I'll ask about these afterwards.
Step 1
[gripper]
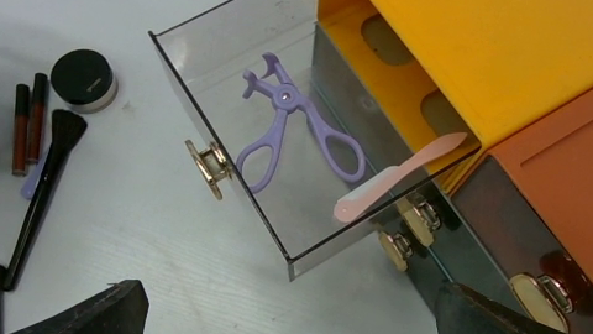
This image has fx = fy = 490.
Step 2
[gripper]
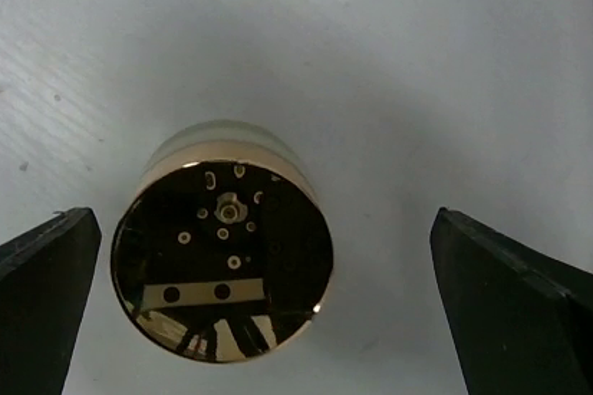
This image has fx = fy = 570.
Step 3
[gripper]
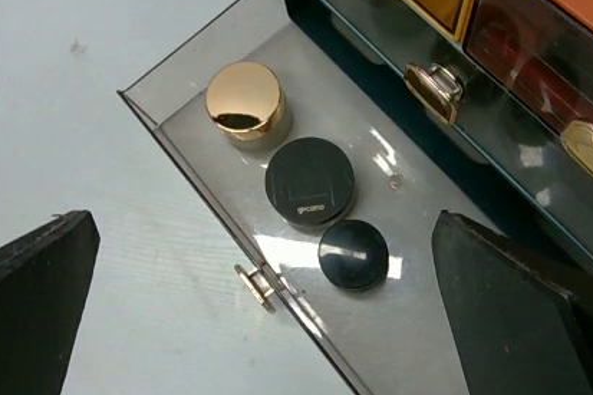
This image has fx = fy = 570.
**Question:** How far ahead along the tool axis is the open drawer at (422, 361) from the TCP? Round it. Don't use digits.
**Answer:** five centimetres

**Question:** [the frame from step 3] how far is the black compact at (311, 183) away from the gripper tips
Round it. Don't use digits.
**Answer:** twenty-four centimetres

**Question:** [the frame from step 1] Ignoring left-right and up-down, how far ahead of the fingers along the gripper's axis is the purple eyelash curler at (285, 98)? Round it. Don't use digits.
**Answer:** nineteen centimetres

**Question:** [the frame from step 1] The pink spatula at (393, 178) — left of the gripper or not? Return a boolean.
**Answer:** false

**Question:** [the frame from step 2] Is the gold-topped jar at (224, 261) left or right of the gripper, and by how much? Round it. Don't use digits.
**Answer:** one centimetre left

